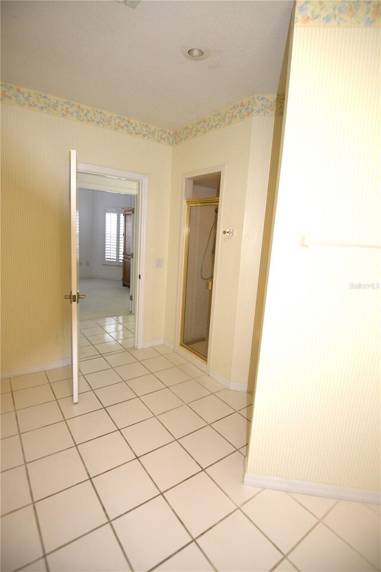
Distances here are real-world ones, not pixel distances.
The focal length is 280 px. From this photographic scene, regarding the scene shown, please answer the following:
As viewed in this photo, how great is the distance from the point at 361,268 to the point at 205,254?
2235mm

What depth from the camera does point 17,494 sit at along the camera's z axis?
61.9 inches

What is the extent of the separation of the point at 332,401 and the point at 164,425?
1.29 m

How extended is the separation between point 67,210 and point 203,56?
1857 millimetres

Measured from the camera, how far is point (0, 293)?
2629 mm

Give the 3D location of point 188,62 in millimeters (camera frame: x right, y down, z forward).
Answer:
(-15, -1620, 2008)

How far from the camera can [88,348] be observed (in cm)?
359

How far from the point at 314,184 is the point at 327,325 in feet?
2.52

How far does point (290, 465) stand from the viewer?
170 cm

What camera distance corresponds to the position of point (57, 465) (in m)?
1.79

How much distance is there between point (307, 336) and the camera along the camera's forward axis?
61.3 inches

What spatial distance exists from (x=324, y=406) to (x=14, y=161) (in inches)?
124

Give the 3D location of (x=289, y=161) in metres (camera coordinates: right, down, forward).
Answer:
(0.52, -0.65, 1.46)

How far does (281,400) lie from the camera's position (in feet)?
5.39

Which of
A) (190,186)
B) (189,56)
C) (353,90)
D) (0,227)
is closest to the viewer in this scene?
(353,90)

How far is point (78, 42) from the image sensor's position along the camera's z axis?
185cm

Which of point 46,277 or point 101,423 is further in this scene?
point 46,277

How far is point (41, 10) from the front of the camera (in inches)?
63.0

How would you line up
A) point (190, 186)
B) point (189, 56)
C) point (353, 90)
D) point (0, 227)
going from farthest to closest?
point (190, 186) > point (0, 227) > point (189, 56) > point (353, 90)

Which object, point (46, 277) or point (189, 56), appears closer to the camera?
point (189, 56)

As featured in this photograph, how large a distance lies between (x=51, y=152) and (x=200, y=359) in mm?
2689

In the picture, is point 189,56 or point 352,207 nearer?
point 352,207

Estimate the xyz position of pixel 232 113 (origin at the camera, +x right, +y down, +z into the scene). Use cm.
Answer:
(40, -163, 262)
